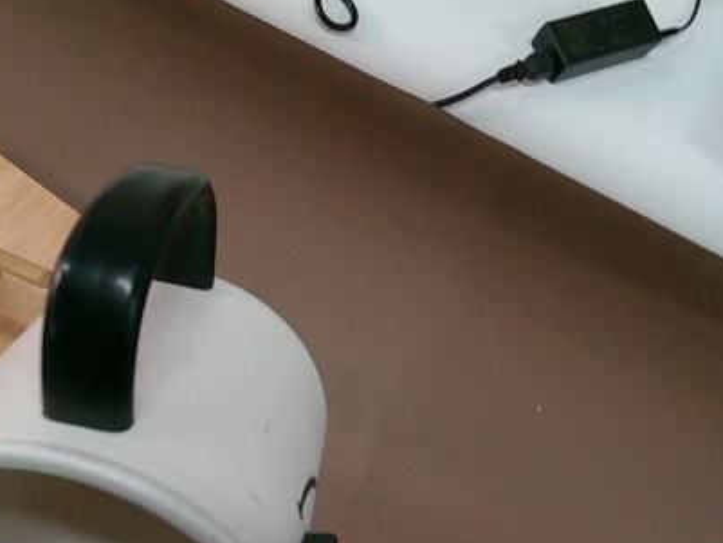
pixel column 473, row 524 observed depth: 50.0 centimeters
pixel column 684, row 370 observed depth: 57.3 centimeters
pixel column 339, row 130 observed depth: 56.2 centimeters
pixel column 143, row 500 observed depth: 11.3 centimeters
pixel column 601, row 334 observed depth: 56.5 centimeters
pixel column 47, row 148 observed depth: 50.6 centimeters
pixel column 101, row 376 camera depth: 11.1 centimeters
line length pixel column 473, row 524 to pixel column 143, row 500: 42.9 centimeters
